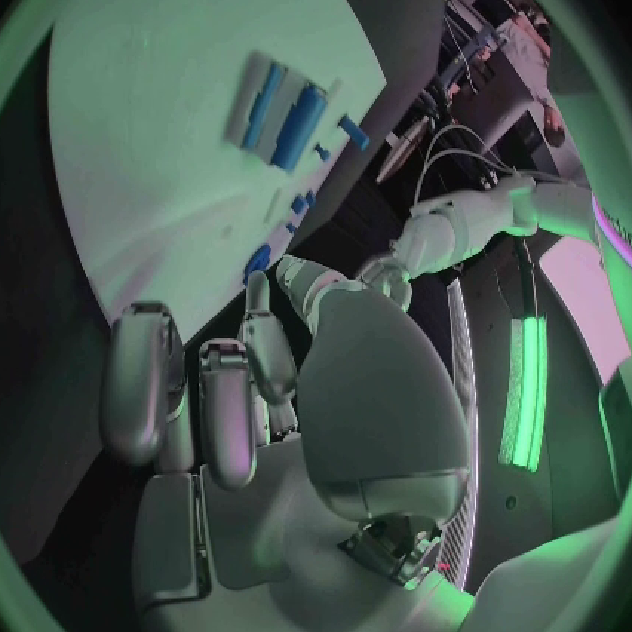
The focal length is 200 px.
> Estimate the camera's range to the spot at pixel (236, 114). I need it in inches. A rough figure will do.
4 inches.
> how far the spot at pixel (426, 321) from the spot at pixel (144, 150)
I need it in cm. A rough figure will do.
218 centimeters.
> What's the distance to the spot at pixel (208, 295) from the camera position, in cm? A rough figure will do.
26 centimeters.
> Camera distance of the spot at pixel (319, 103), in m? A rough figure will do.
0.11 meters.
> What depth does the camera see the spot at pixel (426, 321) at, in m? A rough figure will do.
1.87 meters.
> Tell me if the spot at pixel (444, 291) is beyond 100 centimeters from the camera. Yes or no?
Yes.
